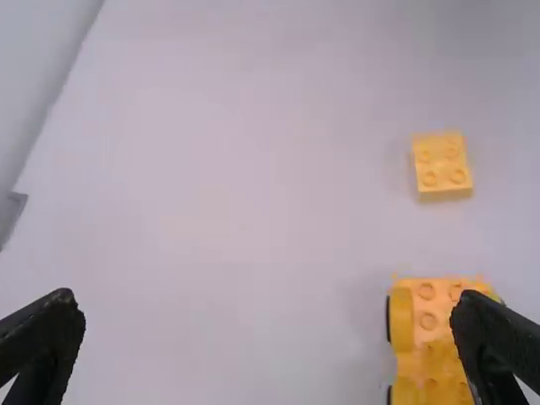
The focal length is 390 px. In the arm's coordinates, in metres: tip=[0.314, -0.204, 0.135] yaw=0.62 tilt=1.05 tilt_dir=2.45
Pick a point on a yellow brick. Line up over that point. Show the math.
Yellow brick: at (439, 157)
Going straight down, the gripper lands at: (384, 362)
Offset right in the picture ≈ 0.058 m
Offset up in the picture ≈ 0.115 m
Picture right, in the arm's axes = (cos(yaw), sin(yaw)) = (cos(0.62), sin(0.62)) = (0.814, 0.581)
Picture up, in the arm's axes = (-sin(yaw), cos(yaw)) = (-0.581, 0.814)
Move = offset right · picture right + offset up · picture up = 0.058 · (0.814, 0.581) + 0.115 · (-0.581, 0.814) = (-0.020, 0.127) m
Target = tip + move = (0.314, -0.204) + (-0.020, 0.127) = (0.294, -0.077) m
Length of the move = √((-0.020)² + 0.127²) = 0.129 m
Lined up already (within 0.02 m)? 0.129 ≥ 0.02, so no
